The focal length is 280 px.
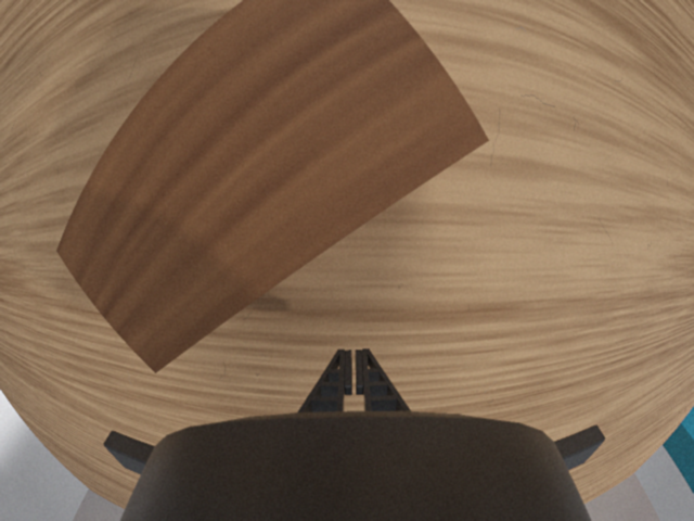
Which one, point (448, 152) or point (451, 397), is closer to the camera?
point (448, 152)

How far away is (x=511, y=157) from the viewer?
0.081 meters

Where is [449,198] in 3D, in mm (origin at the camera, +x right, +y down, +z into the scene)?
(33, -20, 87)

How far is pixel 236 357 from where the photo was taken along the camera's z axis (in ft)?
0.372

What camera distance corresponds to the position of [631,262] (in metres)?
0.095

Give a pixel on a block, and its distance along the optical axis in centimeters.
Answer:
(258,163), 4.3 centimeters

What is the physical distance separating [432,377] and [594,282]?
92mm

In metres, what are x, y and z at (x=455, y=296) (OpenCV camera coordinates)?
(0.041, 0.014, 0.101)

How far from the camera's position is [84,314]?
0.109 metres

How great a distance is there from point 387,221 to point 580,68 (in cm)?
10.2

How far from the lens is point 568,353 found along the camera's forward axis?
0.115 meters

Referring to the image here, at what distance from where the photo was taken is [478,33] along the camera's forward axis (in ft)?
0.215

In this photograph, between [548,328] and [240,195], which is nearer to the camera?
[240,195]

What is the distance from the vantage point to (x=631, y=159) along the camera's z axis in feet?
0.251

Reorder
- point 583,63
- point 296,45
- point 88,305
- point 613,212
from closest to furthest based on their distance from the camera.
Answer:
point 296,45, point 583,63, point 613,212, point 88,305

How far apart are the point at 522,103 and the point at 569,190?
0.127ft

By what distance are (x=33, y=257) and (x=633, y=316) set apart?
369 mm

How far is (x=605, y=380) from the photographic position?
0.129m
